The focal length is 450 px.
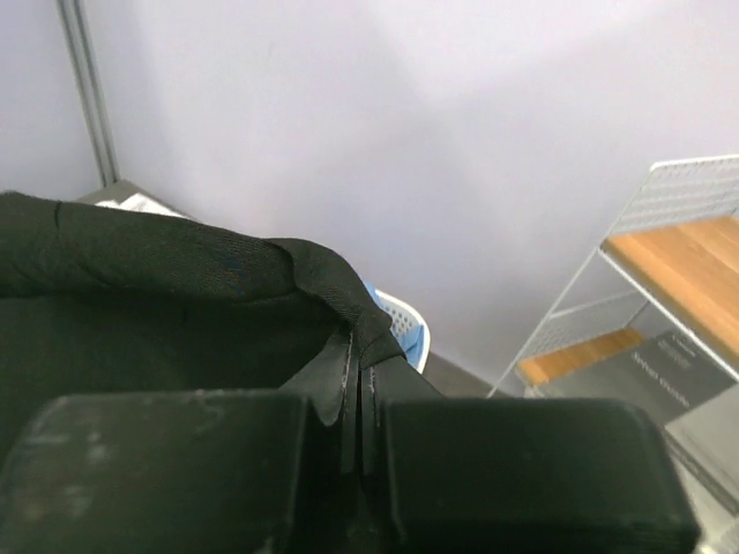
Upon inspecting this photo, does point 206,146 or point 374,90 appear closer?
point 374,90

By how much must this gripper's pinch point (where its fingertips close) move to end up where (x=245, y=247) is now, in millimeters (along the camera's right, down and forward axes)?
(-43, -28, 15)

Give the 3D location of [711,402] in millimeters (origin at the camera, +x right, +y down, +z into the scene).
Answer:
(360, 133, 473)

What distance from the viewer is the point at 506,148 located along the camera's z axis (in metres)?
0.549

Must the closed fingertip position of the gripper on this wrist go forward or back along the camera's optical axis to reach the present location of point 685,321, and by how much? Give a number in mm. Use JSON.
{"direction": "forward", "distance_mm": 172}

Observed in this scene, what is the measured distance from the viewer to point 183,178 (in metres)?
0.867

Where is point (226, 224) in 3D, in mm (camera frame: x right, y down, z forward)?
(-281, -101, 880)

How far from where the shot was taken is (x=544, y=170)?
0.542m

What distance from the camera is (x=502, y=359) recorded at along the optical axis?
0.729m

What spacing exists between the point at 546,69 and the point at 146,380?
1.602 feet

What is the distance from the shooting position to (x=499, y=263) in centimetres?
63.9

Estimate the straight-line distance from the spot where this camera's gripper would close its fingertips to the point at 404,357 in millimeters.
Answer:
41

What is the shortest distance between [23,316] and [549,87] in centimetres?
51.0

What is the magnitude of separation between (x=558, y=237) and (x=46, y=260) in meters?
0.544

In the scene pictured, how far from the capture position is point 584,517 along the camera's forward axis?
0.097 ft

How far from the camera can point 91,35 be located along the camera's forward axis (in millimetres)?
774

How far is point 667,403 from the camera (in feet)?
1.522

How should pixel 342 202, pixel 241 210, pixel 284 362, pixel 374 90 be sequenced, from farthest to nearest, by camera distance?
pixel 241 210
pixel 342 202
pixel 374 90
pixel 284 362

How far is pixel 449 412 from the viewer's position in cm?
3.4

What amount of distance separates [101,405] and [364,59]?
612mm

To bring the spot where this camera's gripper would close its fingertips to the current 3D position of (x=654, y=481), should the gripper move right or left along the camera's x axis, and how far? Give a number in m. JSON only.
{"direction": "right", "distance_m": 0.022}

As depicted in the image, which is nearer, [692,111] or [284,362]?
[284,362]

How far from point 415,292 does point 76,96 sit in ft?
2.348

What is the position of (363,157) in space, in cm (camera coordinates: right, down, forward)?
(-1.2, -17.2, 65.3)

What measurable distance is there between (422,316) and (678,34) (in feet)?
1.502

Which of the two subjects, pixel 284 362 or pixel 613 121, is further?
pixel 613 121

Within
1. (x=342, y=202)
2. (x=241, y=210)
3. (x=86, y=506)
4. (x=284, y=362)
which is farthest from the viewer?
(x=241, y=210)
